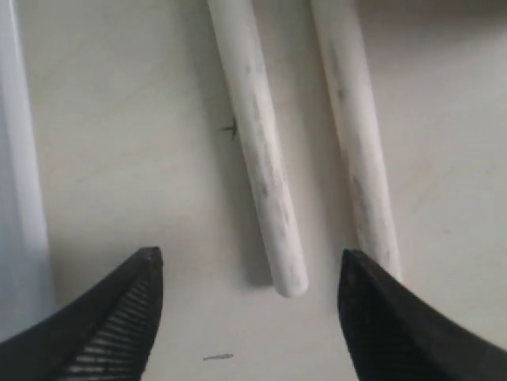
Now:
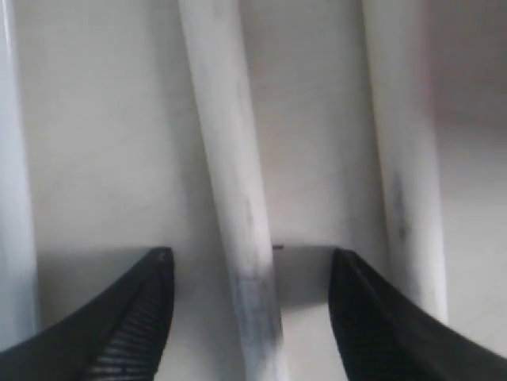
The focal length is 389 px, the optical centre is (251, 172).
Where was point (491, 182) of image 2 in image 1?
[408, 53]
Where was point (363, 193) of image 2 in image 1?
[307, 69]
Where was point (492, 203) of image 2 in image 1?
[410, 72]
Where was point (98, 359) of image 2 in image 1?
on the gripper
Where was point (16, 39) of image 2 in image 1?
out of view
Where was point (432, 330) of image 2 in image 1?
on the gripper
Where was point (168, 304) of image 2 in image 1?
on the gripper
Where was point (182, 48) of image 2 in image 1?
out of view
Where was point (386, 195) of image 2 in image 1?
[327, 70]
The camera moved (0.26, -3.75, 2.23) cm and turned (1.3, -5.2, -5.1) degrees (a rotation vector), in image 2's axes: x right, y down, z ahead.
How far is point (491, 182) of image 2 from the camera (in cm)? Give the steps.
Match in image 1: (408, 53)
Lens distortion: small
Corrected for the turn = (408, 53) rotated by (-1.3, 5.2, 5.1) degrees = (460, 74)
Parallax in y = 74 - 182 = -108 px
Pixels from centre = 74 - 172 = -98 px
Depth = (focal length · move down - pixels from centre · move ahead) / parallax = (389 · (-3.75) - (-98) · 2.23) / (-108) = (-1458.75 - (-218.54)) / (-108) = -1240.21 / (-108) = 11.5 cm
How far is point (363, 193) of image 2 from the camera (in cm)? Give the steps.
Match in image 1: (307, 69)
Lens distortion: small
Corrected for the turn = (307, 69) rotated by (-1.3, 5.2, 5.1) degrees = (352, 84)
Parallax in y = 84 - 193 = -109 px
Pixels from centre = 84 - 172 = -88 px
Depth = (focal length · move down - pixels from centre · move ahead) / parallax = (389 · (-3.75) - (-88) · 2.23) / (-109) = (-1458.75 - (-196.24)) / (-109) = -1262.51 / (-109) = 11.6 cm
